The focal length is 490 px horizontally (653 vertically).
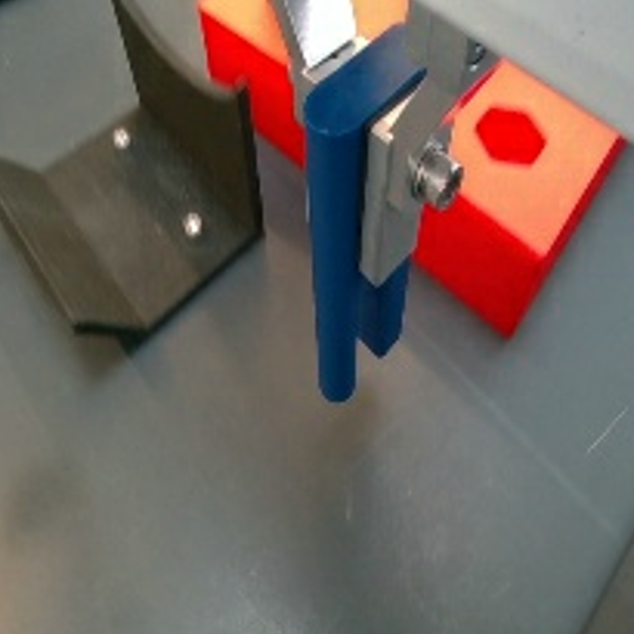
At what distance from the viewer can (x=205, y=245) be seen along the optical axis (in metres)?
0.267

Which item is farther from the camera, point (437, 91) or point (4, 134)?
point (4, 134)

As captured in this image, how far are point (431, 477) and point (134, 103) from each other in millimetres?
267

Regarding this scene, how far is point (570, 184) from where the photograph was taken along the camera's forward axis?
22.4 cm

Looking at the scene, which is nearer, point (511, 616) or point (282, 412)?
point (511, 616)

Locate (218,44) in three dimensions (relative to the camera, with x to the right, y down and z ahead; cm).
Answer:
(-6.1, -12.6, 30.0)

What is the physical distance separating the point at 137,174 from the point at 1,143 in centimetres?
10.2

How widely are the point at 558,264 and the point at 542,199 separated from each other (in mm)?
60

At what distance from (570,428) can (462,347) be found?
2.25 inches

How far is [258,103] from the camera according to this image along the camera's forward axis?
0.300 metres

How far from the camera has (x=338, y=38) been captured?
0.128 metres

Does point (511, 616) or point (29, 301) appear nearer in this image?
point (511, 616)

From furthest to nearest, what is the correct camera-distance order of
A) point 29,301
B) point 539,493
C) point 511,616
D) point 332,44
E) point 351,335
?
point 29,301
point 539,493
point 511,616
point 351,335
point 332,44

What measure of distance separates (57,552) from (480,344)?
0.207 meters

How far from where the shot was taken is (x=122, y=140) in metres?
0.297

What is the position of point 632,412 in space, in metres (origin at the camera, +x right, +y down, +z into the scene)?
(0.152, 0.035, 0.227)

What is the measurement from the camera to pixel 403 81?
0.118 meters

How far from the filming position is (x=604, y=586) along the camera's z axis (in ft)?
0.633

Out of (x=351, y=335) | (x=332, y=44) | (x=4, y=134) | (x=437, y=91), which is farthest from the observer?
(x=4, y=134)

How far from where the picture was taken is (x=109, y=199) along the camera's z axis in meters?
0.282

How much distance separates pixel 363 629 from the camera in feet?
0.616

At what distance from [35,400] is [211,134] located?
0.132 metres

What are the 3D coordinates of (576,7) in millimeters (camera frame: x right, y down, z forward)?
(33, -29, 60)
